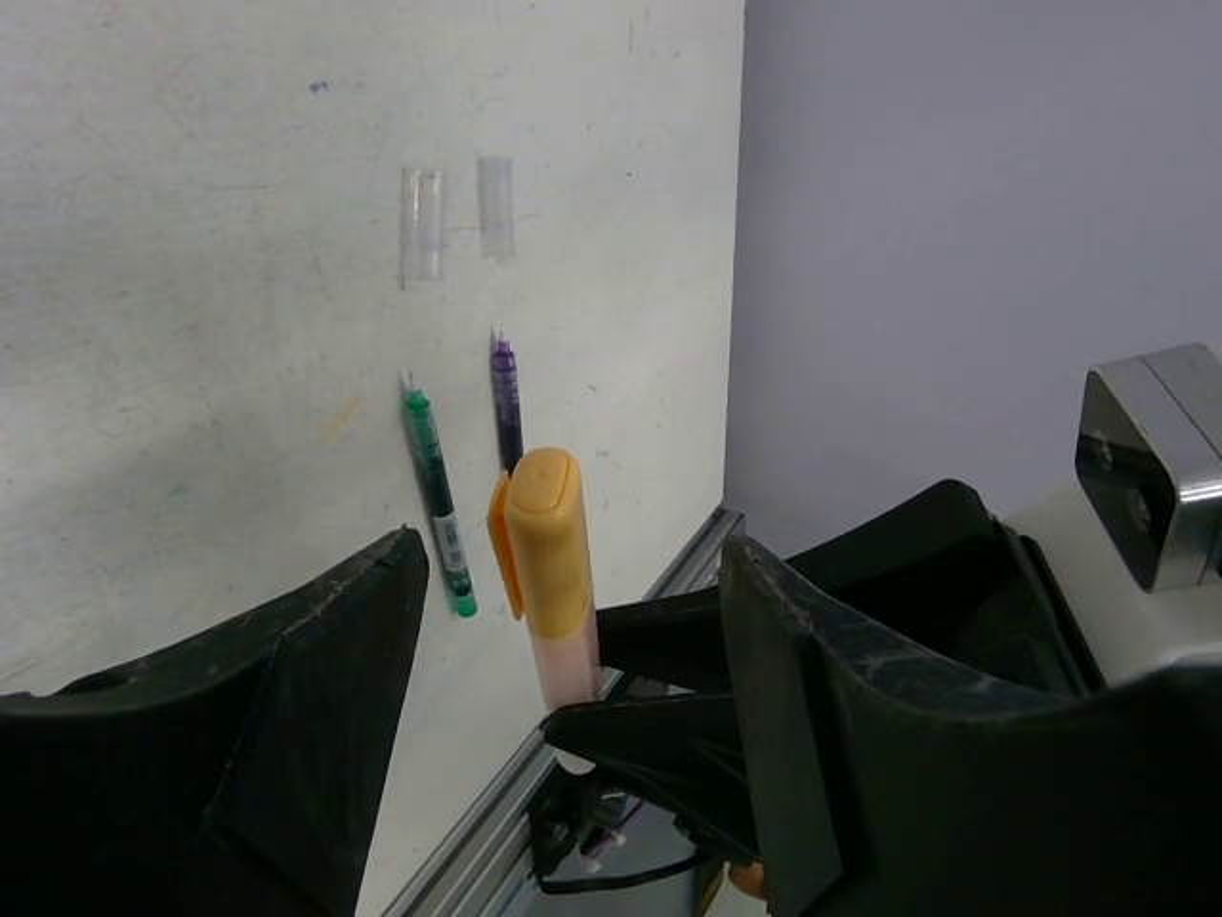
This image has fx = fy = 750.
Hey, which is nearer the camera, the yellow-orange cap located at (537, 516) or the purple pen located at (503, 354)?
yellow-orange cap
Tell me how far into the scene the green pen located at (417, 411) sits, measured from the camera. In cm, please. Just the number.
29.3
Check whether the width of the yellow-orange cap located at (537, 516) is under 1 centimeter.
Nope.
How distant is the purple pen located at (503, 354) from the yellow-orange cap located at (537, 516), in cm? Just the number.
20.0
